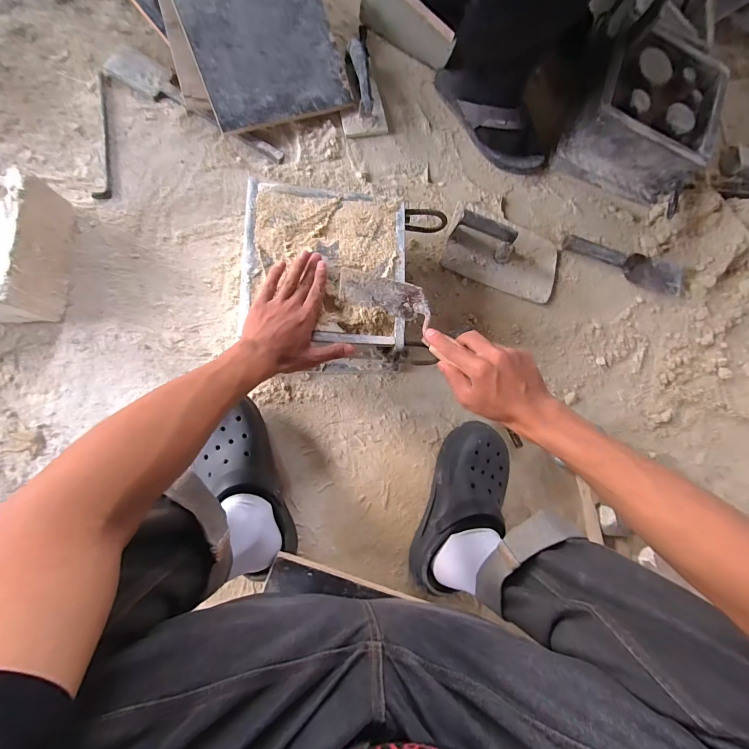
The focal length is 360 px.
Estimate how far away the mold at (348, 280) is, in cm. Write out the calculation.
Edges: (239, 284), (431, 313)
Physical size: about 30.7 cm
Size in the image = sqrt((431 - 239)^2 + (313 - 284)^2) = 194 px
Depth = focal length * physical size / size in the image = 360 * 30.7 / 194 = 57.0 cm
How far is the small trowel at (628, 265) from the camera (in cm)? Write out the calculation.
Edges: (562, 244), (685, 286)
Physical size: about 26.2 cm
Size in the image = sqrt((685 - 562)^2 + (286 - 244)^2) = 130 px
Depth = focal length * physical size / size in the image = 360 * 26.2 / 130 = 72.6 cm
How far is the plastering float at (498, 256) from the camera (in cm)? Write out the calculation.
Edges: (447, 237), (556, 276)
Physical size: about 21.4 cm
Size in the image = sqrt((556 - 447)^2 + (276 - 237)^2) = 116 px
Depth = focal length * physical size / size in the image = 360 * 21.4 / 116 = 66.4 cm
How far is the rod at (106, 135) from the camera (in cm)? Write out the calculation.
Edges: (102, 70), (102, 201)
Physical size: about 21.9 cm
Size in the image = 201 - 70 = 131 px
Depth = focal length * physical size / size in the image = 360 * 21.9 / 131 = 60.2 cm
